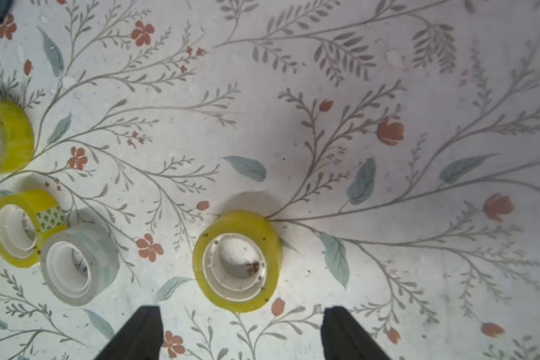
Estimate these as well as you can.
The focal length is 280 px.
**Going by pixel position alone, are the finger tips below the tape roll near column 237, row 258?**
Yes.

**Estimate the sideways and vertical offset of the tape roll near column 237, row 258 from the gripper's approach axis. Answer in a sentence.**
You'd move 0.3 cm to the left and 3.2 cm down.

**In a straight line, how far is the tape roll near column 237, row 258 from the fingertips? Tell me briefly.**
About 7.1 cm from the tape roll near column 237, row 258.

